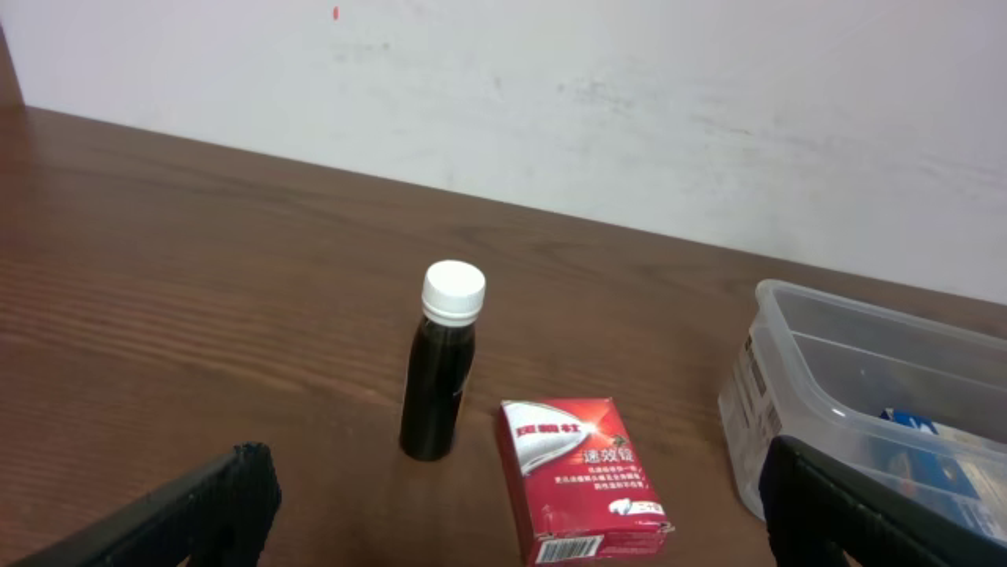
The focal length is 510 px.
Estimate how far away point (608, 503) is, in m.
0.249
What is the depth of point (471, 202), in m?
0.585
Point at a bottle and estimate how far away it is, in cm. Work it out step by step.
Location: (442, 353)
Endpoints: (412, 355), (469, 366)
Span in pixels = sqrt((469 - 412)**2 + (366 - 355)**2) = 58 px
Real span ~ 2.9 cm
Depth = focal length * real span / span in pixels = 510 * 2.9 / 58 = 25.5 cm
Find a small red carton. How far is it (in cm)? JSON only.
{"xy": [589, 512], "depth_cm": 24.4}
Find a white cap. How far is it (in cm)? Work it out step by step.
Location: (457, 281)
Endpoints: (448, 325), (458, 262)
Span in pixels = sqrt((458 - 448)**2 + (325 - 262)**2) = 64 px
Real span ~ 3.1 cm
Depth = focal length * real span / span in pixels = 510 * 3.1 / 64 = 24.7 cm
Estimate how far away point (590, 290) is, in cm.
48.1
